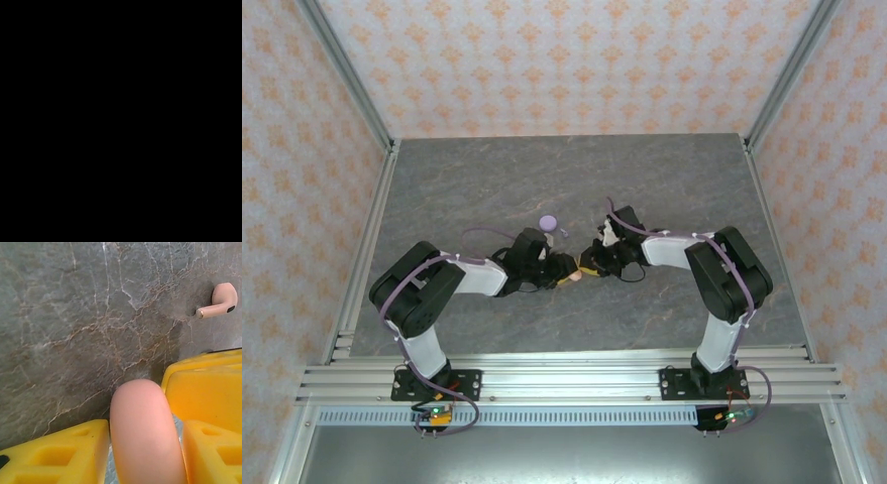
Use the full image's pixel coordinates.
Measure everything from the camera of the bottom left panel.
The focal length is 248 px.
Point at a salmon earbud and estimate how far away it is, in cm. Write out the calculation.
Location: (220, 301)
Edges: (211, 297), (229, 312)
Size in pixels = √((229 − 211)² + (312 − 297)²) = 23 px
Real size ≈ 1.4 cm
Distance = focal length × real size / size in pixels = 248 × 1.4 / 23 = 15.1 cm
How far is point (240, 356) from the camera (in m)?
0.120
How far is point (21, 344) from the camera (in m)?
0.066
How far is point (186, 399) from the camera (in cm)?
9.8
